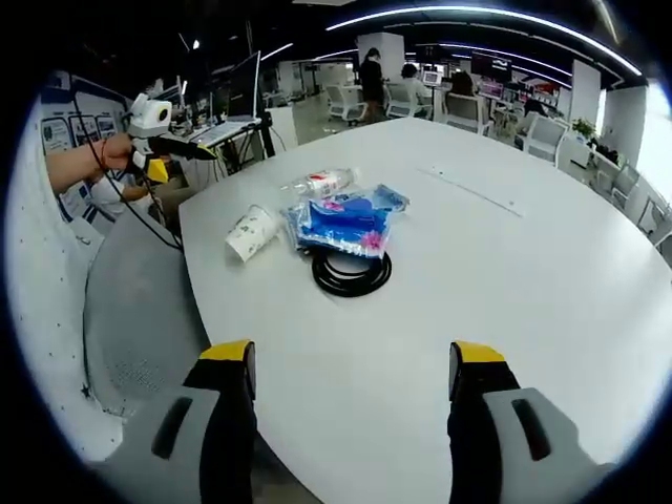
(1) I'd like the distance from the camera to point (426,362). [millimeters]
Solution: 205 millimeters
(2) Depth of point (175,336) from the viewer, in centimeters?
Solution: 22.9 centimeters
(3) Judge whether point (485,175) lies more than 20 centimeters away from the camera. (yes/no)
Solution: yes
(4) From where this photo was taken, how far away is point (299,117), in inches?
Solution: 165.9 inches
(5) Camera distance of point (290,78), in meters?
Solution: 4.252 meters
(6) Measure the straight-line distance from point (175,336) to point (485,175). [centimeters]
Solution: 75.4 centimeters
